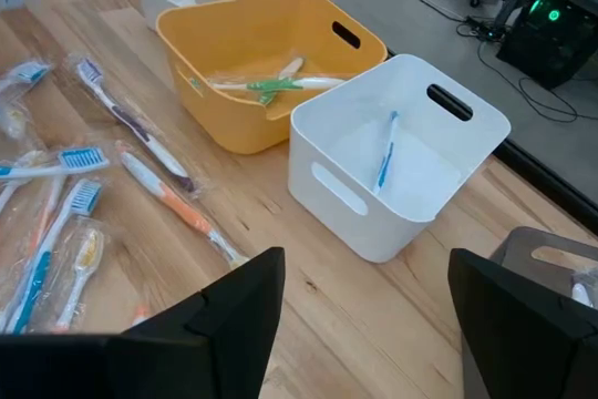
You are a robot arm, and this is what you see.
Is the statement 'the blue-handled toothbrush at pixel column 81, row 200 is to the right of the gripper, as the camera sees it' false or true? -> false
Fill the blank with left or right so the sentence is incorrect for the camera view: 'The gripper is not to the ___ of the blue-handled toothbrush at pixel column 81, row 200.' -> right
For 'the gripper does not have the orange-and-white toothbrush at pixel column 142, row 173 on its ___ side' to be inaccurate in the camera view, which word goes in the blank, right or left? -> left
